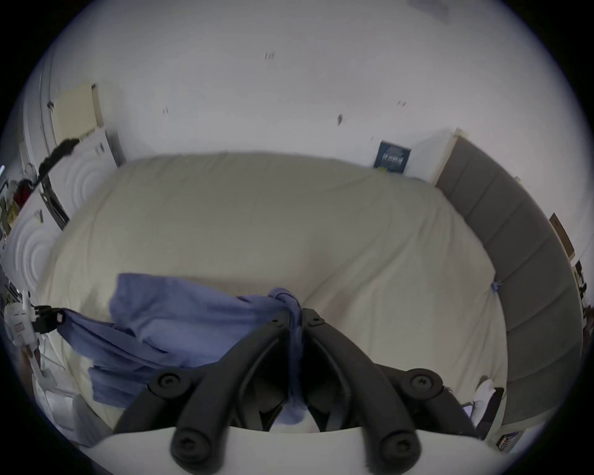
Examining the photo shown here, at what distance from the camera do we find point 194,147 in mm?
830

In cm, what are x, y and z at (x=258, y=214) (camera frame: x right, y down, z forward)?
(-10.6, -6.5, 47.3)

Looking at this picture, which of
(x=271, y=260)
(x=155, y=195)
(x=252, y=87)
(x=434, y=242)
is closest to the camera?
(x=271, y=260)

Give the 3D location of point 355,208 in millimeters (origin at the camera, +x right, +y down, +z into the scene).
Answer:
(176, -90, 512)

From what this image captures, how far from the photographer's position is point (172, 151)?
2.781ft

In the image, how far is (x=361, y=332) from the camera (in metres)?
0.285

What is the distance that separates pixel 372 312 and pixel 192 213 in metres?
0.538

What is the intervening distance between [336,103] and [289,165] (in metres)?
0.378

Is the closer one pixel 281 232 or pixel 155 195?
pixel 281 232

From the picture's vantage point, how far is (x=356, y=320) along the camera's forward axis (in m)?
0.300

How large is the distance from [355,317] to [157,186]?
2.704 feet

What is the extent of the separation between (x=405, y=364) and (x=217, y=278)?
42.0 cm

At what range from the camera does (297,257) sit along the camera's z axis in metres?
0.387

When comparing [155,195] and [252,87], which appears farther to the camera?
[252,87]

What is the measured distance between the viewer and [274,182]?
58.4 cm

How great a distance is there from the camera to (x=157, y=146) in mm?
822

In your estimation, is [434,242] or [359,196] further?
[359,196]

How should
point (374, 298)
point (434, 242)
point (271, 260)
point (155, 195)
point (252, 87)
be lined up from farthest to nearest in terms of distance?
point (252, 87)
point (155, 195)
point (434, 242)
point (271, 260)
point (374, 298)

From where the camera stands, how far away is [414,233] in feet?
1.470

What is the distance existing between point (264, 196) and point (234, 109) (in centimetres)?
56.8

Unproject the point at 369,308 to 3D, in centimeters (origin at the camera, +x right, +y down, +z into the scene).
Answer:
(14.5, 14.1, 31.5)

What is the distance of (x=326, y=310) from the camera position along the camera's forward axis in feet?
1.026

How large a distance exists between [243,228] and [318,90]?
0.682 m
